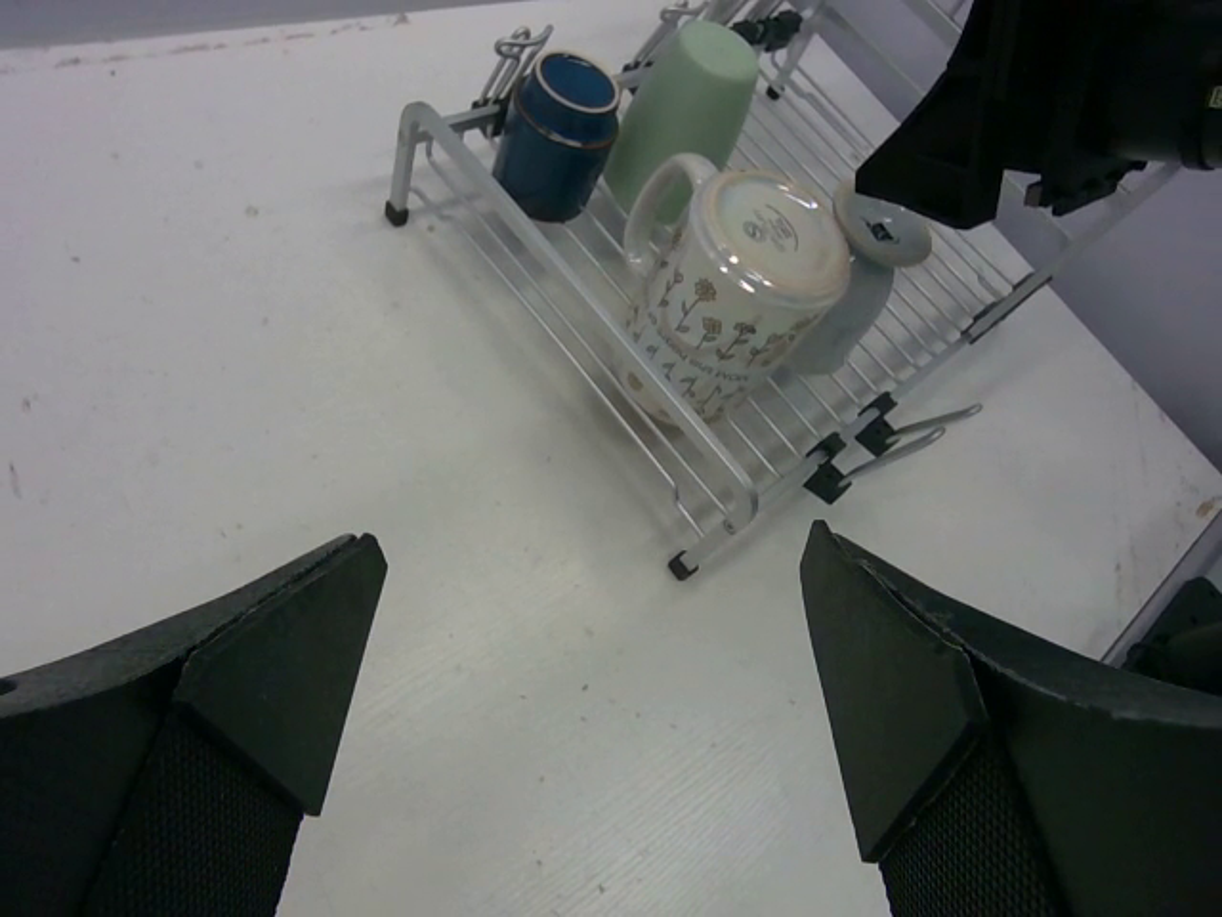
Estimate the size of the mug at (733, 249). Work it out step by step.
Real span: about 11.1 cm
Edge pixels: (643, 348), (793, 185)
Apparent span = sqrt((793 - 643)^2 + (348 - 185)^2) = 222 px
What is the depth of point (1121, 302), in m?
0.726
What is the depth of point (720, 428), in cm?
49.4
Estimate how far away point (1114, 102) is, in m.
0.283
